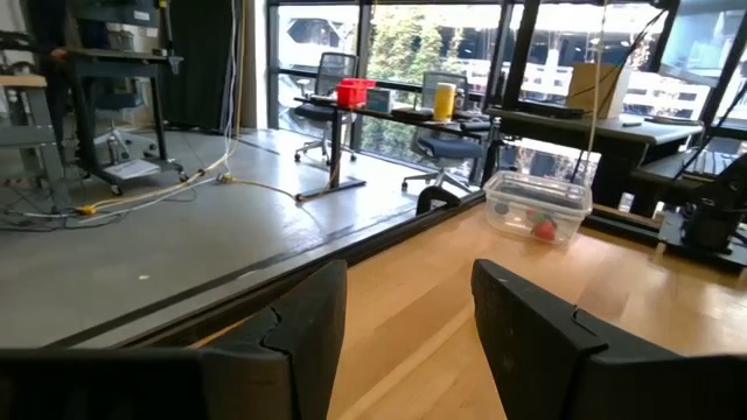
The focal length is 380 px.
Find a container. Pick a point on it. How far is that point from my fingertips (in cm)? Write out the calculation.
Where the fingertips would meet: at (412, 280), depth ≈ 11.0 cm
Container: at (538, 209), depth ≈ 59.3 cm
Forward = object depth - fingertip depth = 59.3 - 11.0 = 48.3 cm
Right of the fingertips ≈ 24.4 cm
Down from the fingertips ≈ -2.7 cm
Distance = √(forward² + right² + down²) = √(48.3² + 24.4² + (-2.7)²) = 54.2 cm
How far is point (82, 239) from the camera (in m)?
2.10
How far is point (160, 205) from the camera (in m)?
2.65
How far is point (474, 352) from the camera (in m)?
0.36
